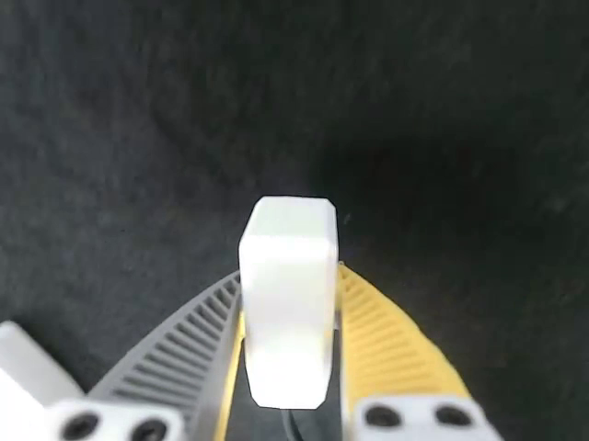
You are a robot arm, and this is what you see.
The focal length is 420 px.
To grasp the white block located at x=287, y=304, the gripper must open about 2.4 cm.
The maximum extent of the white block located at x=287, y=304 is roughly 5.9 cm.
